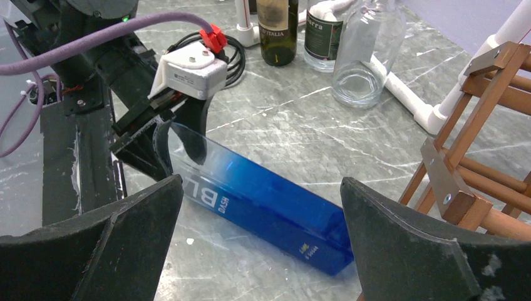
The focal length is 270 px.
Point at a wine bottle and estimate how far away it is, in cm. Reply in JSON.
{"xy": [284, 27], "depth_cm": 48.2}
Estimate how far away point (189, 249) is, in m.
0.371
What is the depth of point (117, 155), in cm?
29.8
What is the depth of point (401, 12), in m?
0.385
